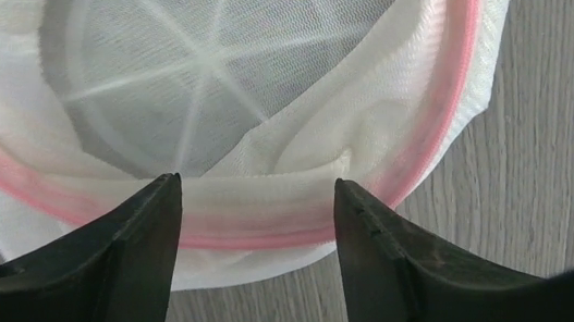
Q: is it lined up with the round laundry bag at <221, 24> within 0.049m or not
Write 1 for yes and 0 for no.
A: 1
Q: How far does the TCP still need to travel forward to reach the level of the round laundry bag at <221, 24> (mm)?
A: 47mm
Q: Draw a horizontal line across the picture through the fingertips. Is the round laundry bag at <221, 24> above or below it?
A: above
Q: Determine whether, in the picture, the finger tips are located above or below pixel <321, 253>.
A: above
